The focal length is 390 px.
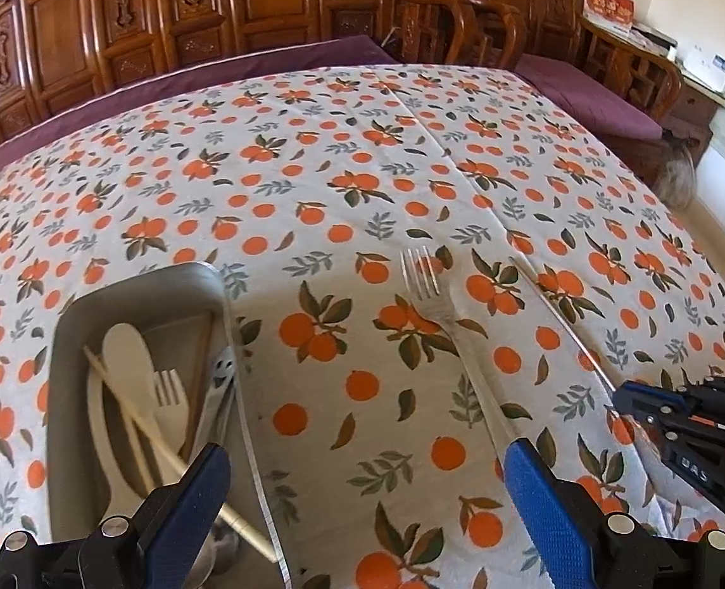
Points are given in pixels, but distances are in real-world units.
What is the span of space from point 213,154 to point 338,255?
222mm

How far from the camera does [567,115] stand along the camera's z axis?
54.0cm

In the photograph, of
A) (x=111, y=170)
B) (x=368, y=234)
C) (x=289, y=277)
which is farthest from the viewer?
(x=111, y=170)

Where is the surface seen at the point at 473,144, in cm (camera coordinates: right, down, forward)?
(13.2, -18.4, 43.3)

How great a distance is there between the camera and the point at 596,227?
354mm

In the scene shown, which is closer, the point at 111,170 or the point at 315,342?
the point at 315,342

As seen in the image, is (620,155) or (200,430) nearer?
(200,430)

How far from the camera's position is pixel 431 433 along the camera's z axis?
0.219 m

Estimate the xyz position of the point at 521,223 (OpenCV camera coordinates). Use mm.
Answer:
(149, -70, 344)

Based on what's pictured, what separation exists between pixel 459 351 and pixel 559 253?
155 millimetres

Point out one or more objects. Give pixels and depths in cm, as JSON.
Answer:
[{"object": "chopstick", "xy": [559, 322], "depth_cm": 27.4}, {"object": "purple cloth", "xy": [590, 94], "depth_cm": 90.7}, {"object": "metal tray", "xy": [72, 417], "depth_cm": 18.0}]

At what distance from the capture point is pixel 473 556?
17.2 cm

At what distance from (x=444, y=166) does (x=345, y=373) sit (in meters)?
0.261

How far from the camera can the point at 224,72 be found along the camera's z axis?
888 millimetres

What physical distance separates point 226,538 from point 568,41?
1.771 m

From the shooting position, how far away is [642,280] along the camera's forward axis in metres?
0.310

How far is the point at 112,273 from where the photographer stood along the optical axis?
29.2cm

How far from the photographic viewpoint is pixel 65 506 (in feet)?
0.455
